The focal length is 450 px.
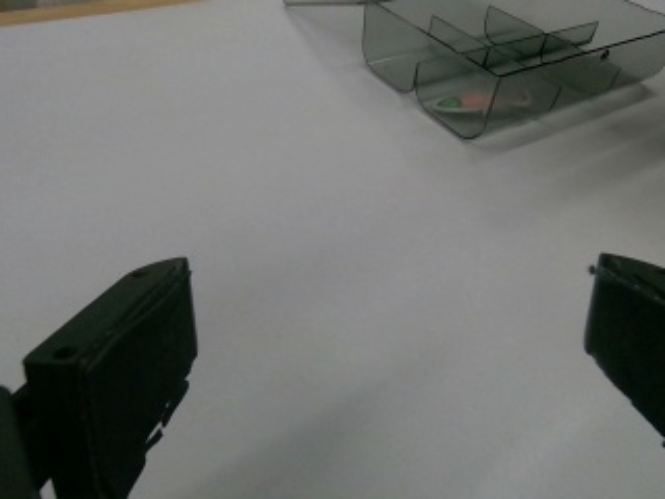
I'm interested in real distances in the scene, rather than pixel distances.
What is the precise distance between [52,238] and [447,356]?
6.80 inches

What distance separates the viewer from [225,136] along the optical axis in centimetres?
25.7

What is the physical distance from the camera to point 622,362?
81 mm

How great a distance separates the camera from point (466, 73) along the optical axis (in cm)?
24.7

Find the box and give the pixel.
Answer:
(524,63)

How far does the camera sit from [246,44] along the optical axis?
13.40 inches

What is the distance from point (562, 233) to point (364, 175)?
0.101m

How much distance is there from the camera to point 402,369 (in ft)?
0.530

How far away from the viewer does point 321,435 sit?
0.473ft

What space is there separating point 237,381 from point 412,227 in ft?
0.349

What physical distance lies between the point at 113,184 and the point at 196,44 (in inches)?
6.47

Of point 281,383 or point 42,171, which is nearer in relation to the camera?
point 281,383

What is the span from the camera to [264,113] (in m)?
0.275

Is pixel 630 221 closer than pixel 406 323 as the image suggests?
No

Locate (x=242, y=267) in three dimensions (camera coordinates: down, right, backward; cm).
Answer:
(0.7, -3.8, -19.1)

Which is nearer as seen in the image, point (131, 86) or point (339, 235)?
point (339, 235)

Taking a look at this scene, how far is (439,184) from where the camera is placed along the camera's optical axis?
23.6cm

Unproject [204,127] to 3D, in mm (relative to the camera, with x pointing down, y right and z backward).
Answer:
(-70, -74, -261)
